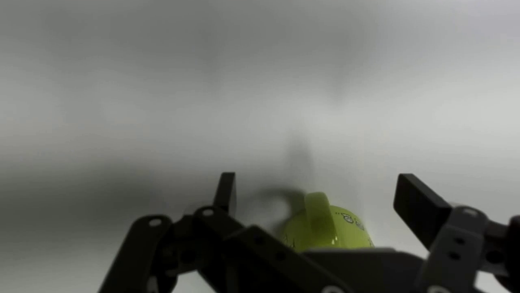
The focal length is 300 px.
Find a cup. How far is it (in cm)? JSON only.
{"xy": [326, 226], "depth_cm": 20.1}
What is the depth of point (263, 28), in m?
0.222
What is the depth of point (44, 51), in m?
0.234
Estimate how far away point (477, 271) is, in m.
0.081
